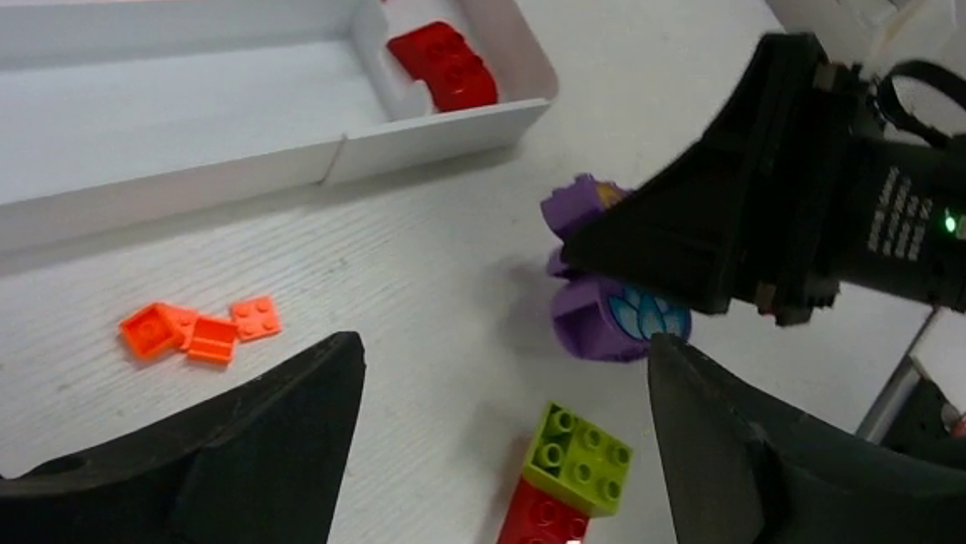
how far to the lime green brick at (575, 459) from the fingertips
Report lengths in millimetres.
144 millimetres
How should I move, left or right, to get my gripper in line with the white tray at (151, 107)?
left
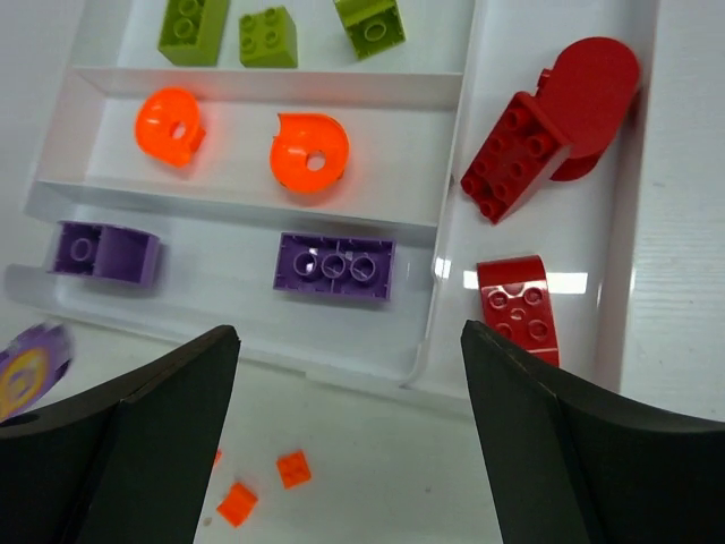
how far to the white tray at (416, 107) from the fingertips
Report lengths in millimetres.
164 millimetres
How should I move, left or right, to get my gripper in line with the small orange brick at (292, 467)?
left
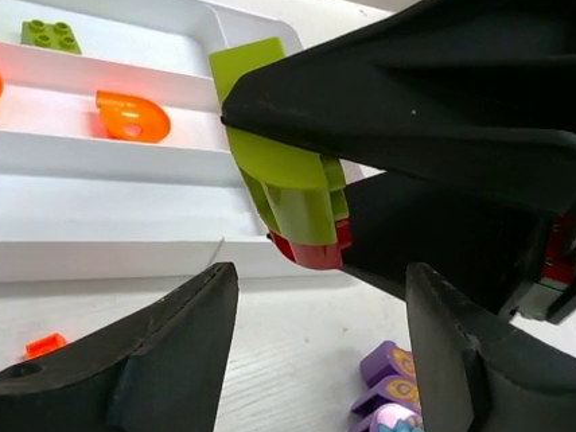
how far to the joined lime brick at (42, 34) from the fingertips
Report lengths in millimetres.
331 millimetres
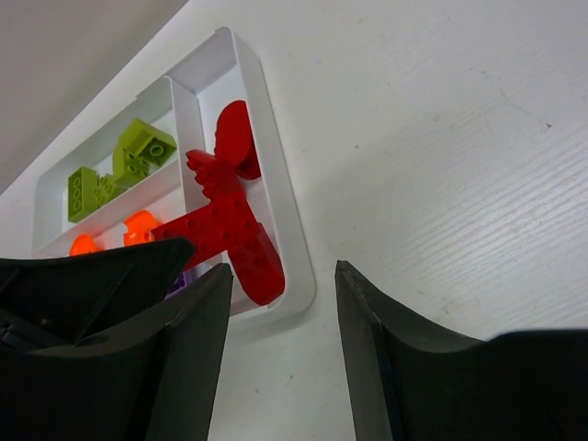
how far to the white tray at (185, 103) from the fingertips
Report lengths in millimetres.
281 millimetres
